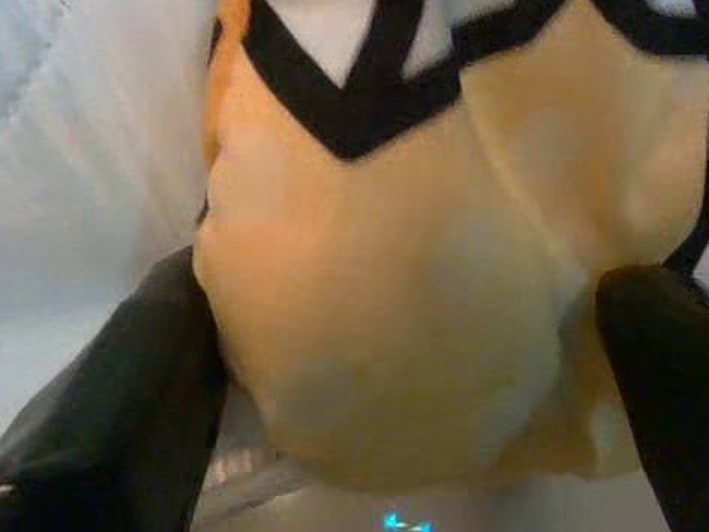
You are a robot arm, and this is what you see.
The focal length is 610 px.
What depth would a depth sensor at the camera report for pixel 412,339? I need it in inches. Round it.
3
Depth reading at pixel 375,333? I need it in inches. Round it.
3
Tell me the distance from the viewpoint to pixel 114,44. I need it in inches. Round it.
3
